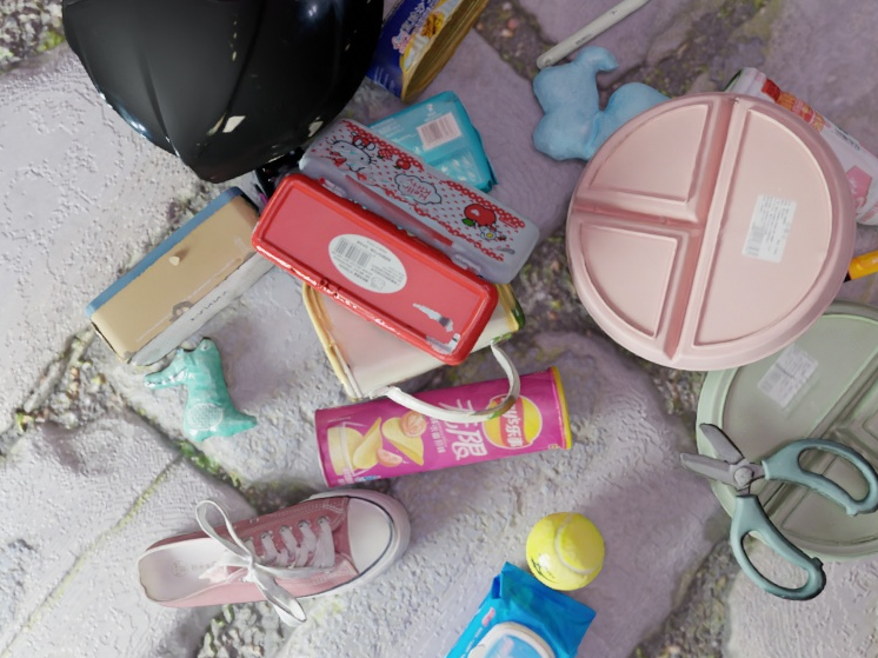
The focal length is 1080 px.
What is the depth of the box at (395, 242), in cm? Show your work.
Edge pixels: (279, 182), (498, 307)
Real size parallel to the image plane ≈ 20.4 cm
Size in the image = sqrt((498 - 279)^2 + (307 - 182)^2) = 252 px
Distance from the camera = focal length * real size / size in the image = 1080 * 20.4 / 252 = 87.4 cm
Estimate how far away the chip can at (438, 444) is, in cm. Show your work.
Edge pixels: (317, 448), (566, 405)
Real size parallel to the image plane ≈ 21.5 cm
Size in the image = sqrt((566 - 317)^2 + (448 - 405)^2) = 253 px
Distance from the camera = focal length * real size / size in the image = 1080 * 21.5 / 253 = 91.8 cm
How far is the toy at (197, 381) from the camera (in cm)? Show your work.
Edge pixels: (178, 349), (225, 437)
Real size parallel to the image plane ≈ 8.8 cm
Size in the image = sqrt((225 - 178)^2 + (437 - 349)^2) = 100 px
Distance from the camera = focal length * real size / size in the image = 1080 * 8.8 / 100 = 95.0 cm
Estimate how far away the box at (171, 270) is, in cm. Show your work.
Edge pixels: (105, 341), (258, 211)
Real size parallel to the image plane ≈ 17.3 cm
Size in the image = sqrt((258 - 105)^2 + (341 - 211)^2) = 201 px
Distance from the camera = focal length * real size / size in the image = 1080 * 17.3 / 201 = 93.0 cm
